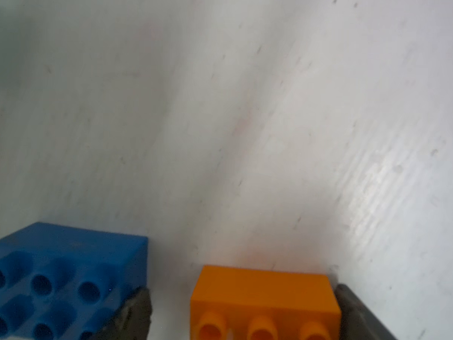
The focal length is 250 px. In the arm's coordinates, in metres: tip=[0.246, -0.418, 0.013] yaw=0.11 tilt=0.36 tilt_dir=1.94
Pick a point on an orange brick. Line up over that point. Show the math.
Orange brick: pixel (263, 304)
Spot straight below the gripper: (243, 298)
Gap right in the picture ≈ 0.007 m
Gap up in the picture ≈ 0.009 m (as if seen from straight overhead; perspective puts the point's pixel below the landing spot)
Picture right, in the arm's axes = (cos(yaw), sin(yaw)) = (cos(0.11), sin(0.11)) = (0.994, 0.110)
Picture up, in the arm's axes = (-sin(yaw), cos(yaw)) = (-0.110, 0.994)
Move = gap right * picture right + gap up * picture up = 0.007 * (0.994, 0.110) + 0.009 * (-0.110, 0.994) = (0.006, 0.010) m
Target = tip + move = (0.246, -0.418) + (0.006, 0.010) = (0.252, -0.408) m
Distance to move = sqrt(0.006^2 + 0.010^2) = 0.012 m
Lined up to begin with (within 0.02 m)? 0.012 < 0.02, so yes
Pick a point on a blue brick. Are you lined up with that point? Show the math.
Blue brick: pixel (62, 284)
Spot straight below the gripper: (243, 298)
Gap right in the picture ≈ -0.058 m
Gap up in the picture ≈ 0.013 m
Picture right, in the arm's axes = (cos(yaw), sin(yaw)) = (cos(0.11), sin(0.11)) = (0.994, 0.110)
Picture up, in the arm's axes = (-sin(yaw), cos(yaw)) = (-0.110, 0.994)
Move = gap right * picture right + gap up * picture up = -0.058 * (0.994, 0.110) + 0.013 * (-0.110, 0.994) = (-0.059, 0.007) m
Target = tip + move = (0.246, -0.418) + (-0.059, 0.007) = (0.187, -0.411) m
Distance to move = sqrt((-0.059)^2 + 0.007^2) = 0.059 m
Lined up (within 0.02 m)? 0.059 >= 0.02, so no
